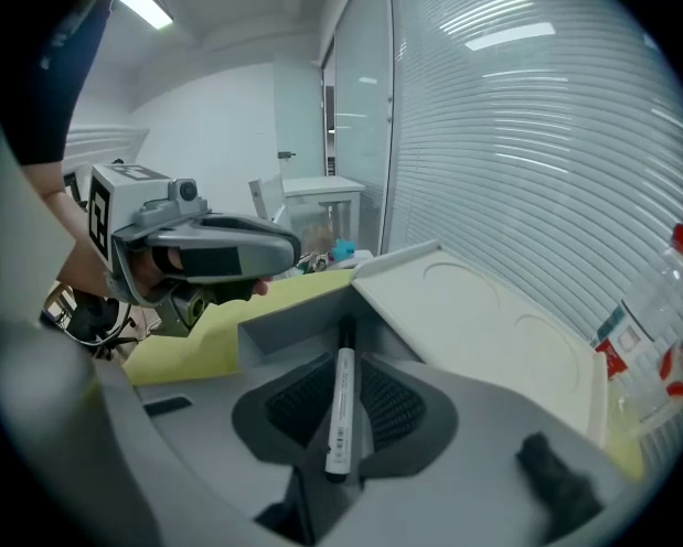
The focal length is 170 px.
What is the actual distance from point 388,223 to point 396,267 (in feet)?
2.414

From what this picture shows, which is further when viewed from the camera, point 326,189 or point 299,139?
point 299,139

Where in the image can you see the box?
[284,324]

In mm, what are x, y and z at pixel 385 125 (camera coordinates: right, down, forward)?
(200, -689, 606)

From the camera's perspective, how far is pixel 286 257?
0.114 metres

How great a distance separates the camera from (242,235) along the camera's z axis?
0.096 meters

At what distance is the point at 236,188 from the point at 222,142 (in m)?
0.543

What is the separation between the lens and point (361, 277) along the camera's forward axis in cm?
15.9

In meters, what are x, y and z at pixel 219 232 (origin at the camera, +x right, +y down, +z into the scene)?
(-0.079, -0.026, 0.092)

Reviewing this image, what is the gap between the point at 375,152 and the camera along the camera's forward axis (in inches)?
29.84

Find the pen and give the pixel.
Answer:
(341, 401)

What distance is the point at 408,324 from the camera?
0.390 ft

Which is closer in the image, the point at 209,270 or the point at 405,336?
the point at 209,270

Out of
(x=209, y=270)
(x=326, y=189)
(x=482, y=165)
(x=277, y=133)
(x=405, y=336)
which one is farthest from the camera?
(x=277, y=133)

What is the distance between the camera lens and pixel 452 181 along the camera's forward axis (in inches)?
15.89

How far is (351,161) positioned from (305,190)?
0.593 meters

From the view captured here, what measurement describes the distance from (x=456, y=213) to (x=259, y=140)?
205.2 centimetres

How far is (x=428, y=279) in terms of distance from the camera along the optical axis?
157 mm

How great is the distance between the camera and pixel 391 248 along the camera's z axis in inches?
35.10
